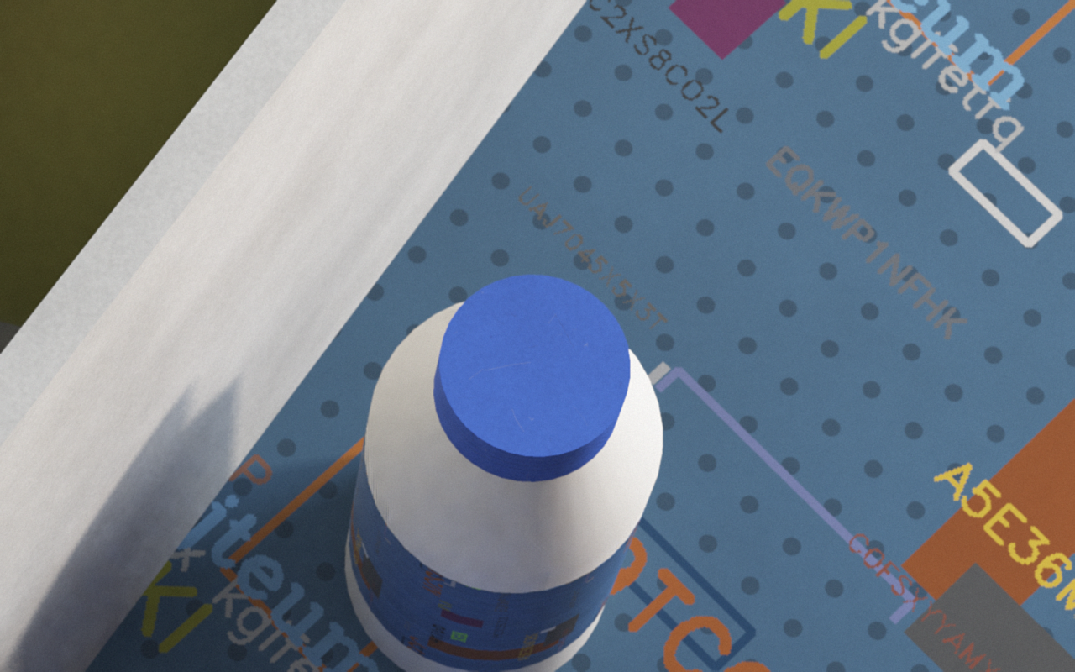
Prompt: How far is pixel (778, 93) away from the bottle at (500, 480)? Tell me briefly.
Response: The distance from pixel (778, 93) to the bottle at (500, 480) is 15.7 cm.

Prompt: Distance, pixel (543, 611) to pixel (210, 79)? Tell me briefly.
Response: As the crow flies, pixel (543, 611) to pixel (210, 79) is 10.5 cm.

Prompt: I need to know which of pixel (778, 93) and pixel (63, 336) is farther from the camera. Tell me briefly.
Response: Given pixel (778, 93) and pixel (63, 336), the farther one from the lens is pixel (778, 93).

Prompt: Would you say the bottle at (500, 480) lies more than 100 cm from where the camera is? (yes/no)
Response: no

